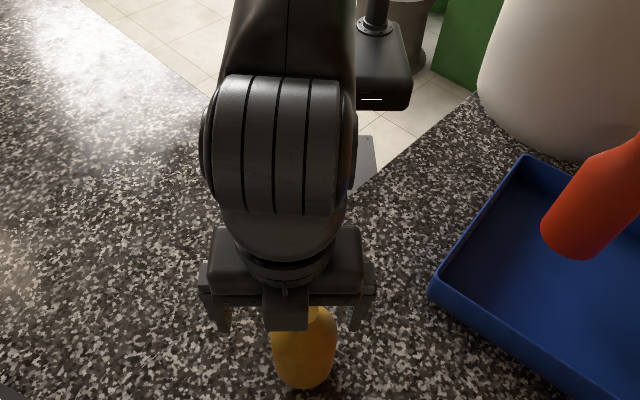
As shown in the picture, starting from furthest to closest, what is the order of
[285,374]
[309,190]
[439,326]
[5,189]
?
1. [5,189]
2. [439,326]
3. [285,374]
4. [309,190]

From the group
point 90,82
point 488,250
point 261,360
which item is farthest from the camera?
point 90,82

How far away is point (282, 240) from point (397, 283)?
0.315m

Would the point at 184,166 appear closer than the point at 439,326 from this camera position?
No

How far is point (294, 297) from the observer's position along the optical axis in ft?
0.984

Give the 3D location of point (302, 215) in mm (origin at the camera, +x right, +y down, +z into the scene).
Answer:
(-9, 8, 229)

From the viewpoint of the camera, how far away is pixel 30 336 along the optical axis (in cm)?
48.1

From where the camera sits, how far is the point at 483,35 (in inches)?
79.91

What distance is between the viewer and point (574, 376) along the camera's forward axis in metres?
0.433

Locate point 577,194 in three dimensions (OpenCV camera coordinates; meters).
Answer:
(0.265, -0.006, 0.451)

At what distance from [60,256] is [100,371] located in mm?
166

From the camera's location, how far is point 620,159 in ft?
1.353

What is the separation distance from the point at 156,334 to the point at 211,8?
2587 millimetres

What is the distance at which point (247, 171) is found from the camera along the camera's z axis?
202 mm

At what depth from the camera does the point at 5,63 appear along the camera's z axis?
78.0cm

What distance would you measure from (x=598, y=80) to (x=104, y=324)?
68.0 centimetres

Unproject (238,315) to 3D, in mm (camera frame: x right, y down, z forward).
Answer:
(-94, 133, 505)

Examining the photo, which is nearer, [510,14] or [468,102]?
[510,14]

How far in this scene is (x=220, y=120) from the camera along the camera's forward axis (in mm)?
199

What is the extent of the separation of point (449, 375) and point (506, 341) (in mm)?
72

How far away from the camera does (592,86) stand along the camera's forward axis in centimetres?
58.1

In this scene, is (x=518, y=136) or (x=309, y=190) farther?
(x=518, y=136)

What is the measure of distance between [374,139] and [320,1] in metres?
1.801
